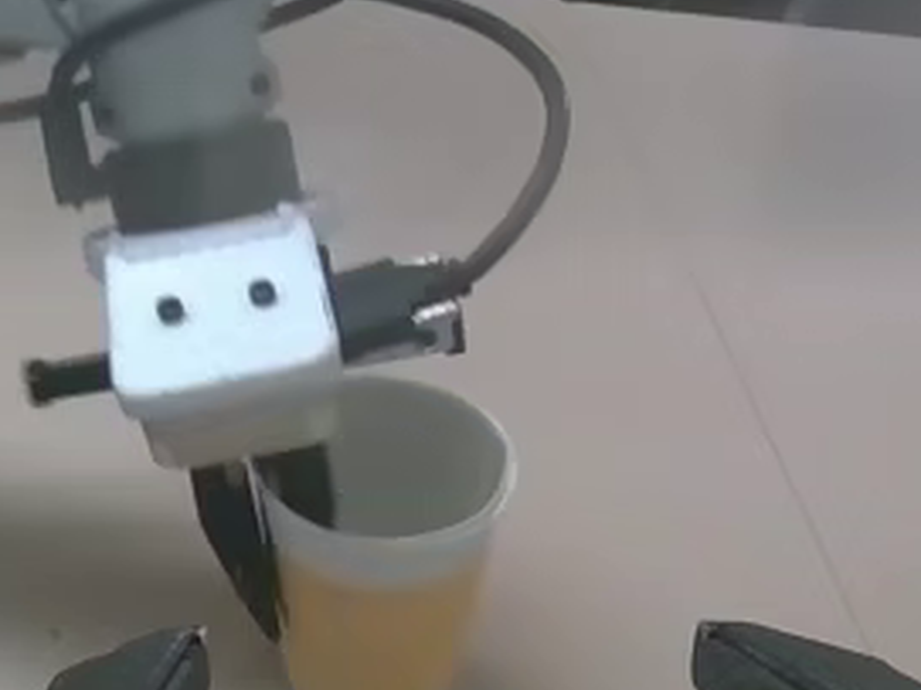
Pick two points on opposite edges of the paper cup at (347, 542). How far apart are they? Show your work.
True size ~ 6.1 cm
Edge pixels: (262, 516), (479, 584)
Size in the image = sqrt((479 - 262)**2 + (584 - 516)**2) = 227 px
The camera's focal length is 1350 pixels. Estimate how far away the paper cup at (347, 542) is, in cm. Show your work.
Distance from the camera = focal length * true size / size in the image = 1350 * 6.1 / 227 = 36.3 cm
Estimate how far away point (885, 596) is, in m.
0.485
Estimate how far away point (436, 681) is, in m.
0.390
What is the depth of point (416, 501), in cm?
38.8
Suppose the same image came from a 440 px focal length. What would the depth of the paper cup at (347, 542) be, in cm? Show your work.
Distance from the camera = focal length * true size / size in the image = 440 * 6.1 / 227 = 11.8 cm
